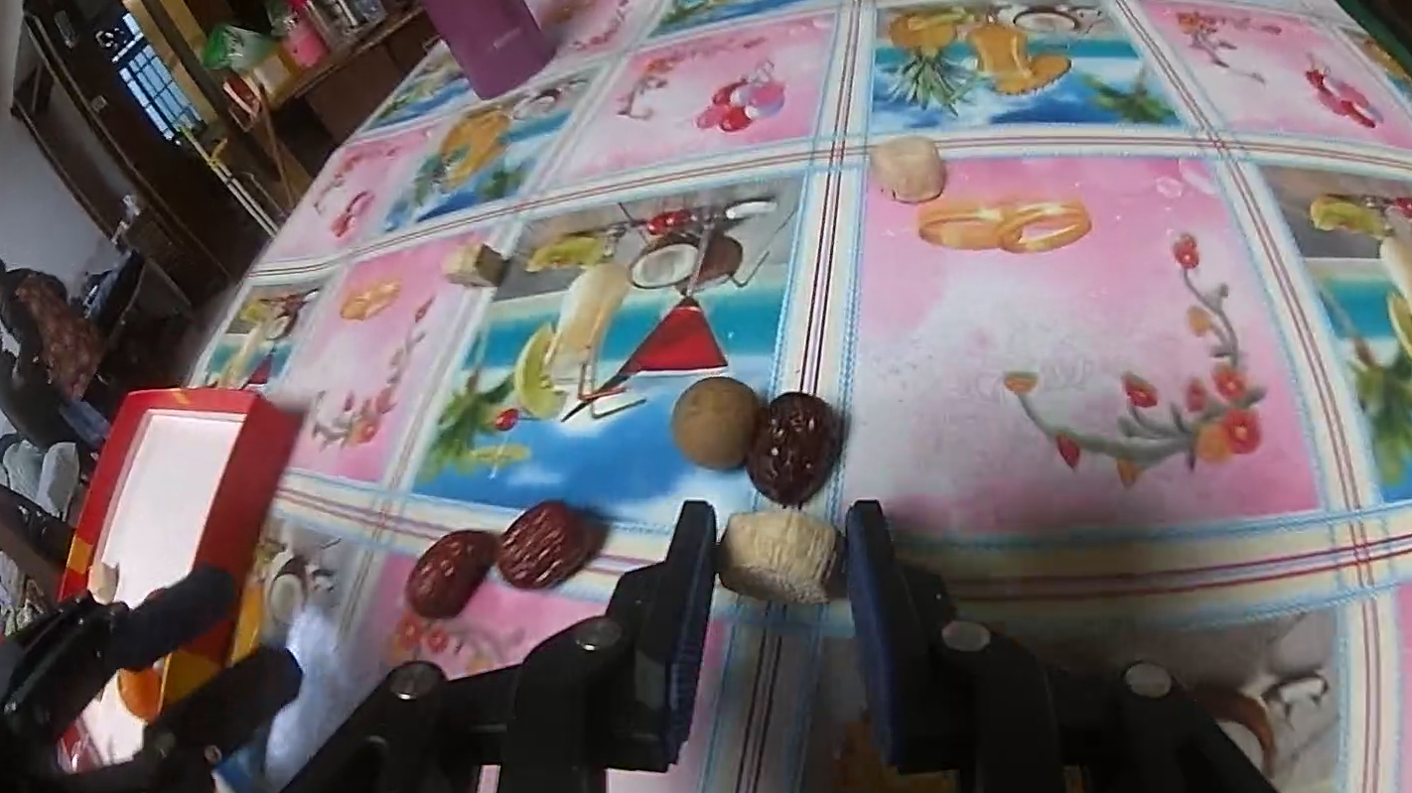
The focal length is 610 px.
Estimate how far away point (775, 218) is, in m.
0.20
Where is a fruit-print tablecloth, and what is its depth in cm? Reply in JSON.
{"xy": [1062, 351], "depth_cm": 14.6}
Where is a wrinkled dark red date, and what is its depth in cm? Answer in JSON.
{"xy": [794, 446], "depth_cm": 13.6}
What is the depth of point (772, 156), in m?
0.22
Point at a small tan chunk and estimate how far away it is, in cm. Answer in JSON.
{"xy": [475, 264], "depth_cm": 21.5}
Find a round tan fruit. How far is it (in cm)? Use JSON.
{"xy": [713, 423], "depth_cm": 14.2}
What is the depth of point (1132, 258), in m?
0.15
